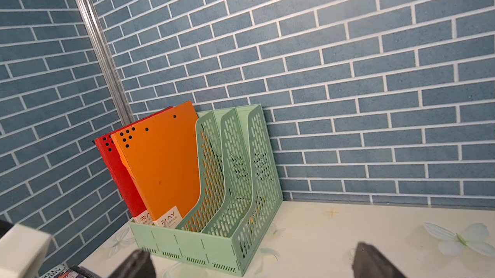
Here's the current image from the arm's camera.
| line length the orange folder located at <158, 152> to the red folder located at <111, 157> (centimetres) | 12 |
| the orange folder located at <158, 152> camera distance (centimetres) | 68 |
